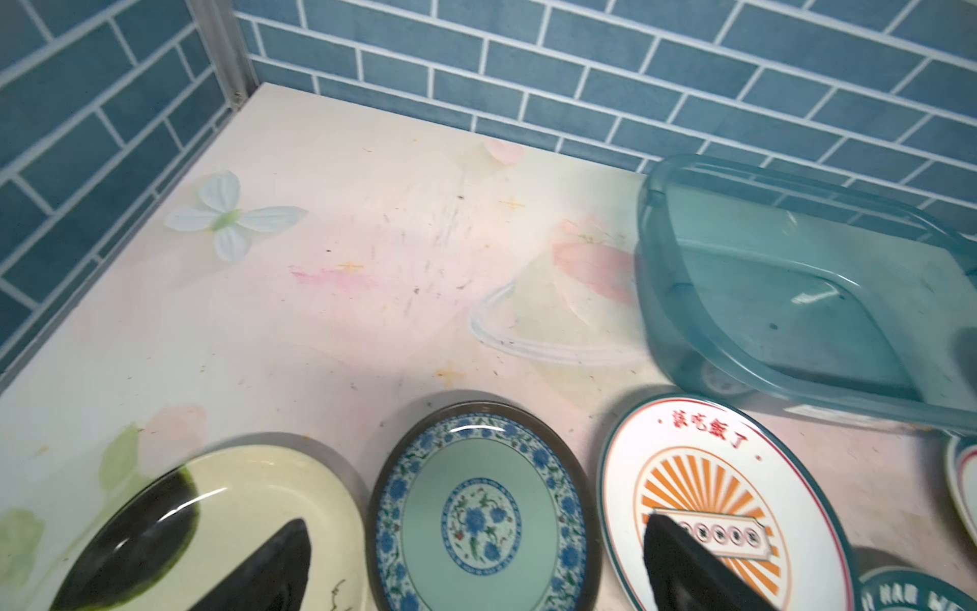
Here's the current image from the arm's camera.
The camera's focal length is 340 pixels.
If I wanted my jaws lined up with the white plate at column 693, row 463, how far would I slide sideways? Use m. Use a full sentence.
To be in line with the white plate at column 693, row 463, the fingertips should slide 0.177 metres to the right.
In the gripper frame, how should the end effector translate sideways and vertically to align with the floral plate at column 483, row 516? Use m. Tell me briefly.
You'd move 0.004 metres to the right and 0.125 metres down.
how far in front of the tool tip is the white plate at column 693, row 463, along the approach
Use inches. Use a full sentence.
Looking down the gripper's axis, the fingertips are behind the white plate at column 693, row 463 by 5.5 inches.
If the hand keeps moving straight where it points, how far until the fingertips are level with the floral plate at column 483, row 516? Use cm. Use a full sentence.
Measured along the approach axis, the fingertips are short of the floral plate at column 483, row 516 by 9.2 centimetres.
